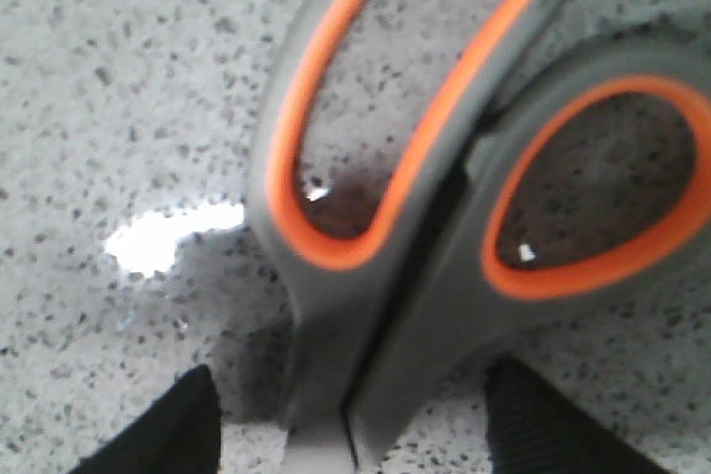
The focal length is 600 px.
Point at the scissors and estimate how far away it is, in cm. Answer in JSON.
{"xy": [397, 301], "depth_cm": 10.8}
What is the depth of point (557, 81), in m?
0.09
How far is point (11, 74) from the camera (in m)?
0.11
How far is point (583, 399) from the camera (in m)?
0.12
